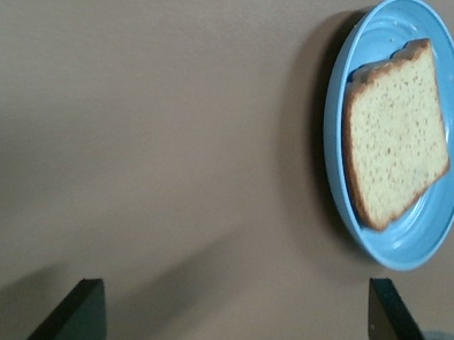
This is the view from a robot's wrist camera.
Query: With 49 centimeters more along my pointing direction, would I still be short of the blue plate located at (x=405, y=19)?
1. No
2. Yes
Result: 1
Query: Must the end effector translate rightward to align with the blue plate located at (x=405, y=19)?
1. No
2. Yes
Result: 2
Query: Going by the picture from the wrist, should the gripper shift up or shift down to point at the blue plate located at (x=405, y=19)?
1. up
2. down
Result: 1
